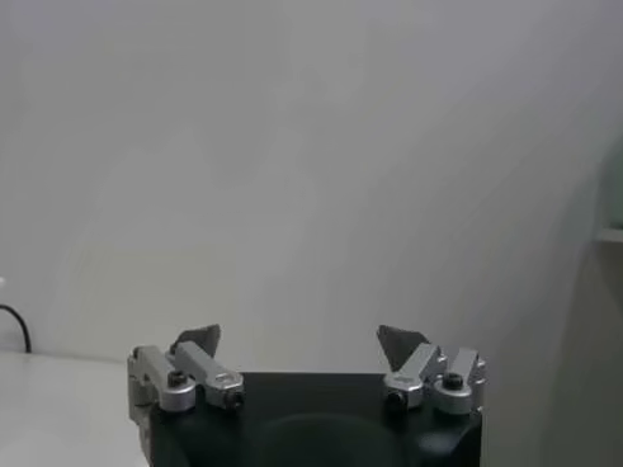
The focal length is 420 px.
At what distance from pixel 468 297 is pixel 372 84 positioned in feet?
1.139

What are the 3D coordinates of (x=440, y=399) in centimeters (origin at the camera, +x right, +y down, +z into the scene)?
(4.5, 5.9, 15.0)

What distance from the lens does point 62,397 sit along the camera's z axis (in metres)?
0.514

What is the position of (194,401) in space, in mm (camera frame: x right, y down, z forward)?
(-40, 58, 139)

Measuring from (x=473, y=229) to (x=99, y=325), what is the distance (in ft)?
1.946

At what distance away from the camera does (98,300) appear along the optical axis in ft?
2.058

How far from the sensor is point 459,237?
633 millimetres

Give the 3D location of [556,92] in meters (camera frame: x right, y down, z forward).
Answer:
(0.350, -0.203, 0.622)

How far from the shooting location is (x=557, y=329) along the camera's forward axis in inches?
25.38

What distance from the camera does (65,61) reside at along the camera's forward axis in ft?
1.990

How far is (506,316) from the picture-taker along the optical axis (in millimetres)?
642

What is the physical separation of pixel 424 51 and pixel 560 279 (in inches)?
15.40

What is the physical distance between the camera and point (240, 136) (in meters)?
0.618

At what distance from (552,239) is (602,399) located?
0.255 metres

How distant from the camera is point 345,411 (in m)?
0.141

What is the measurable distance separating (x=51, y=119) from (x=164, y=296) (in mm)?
324

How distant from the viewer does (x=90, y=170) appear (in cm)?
61.7

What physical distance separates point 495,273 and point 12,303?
2.467ft
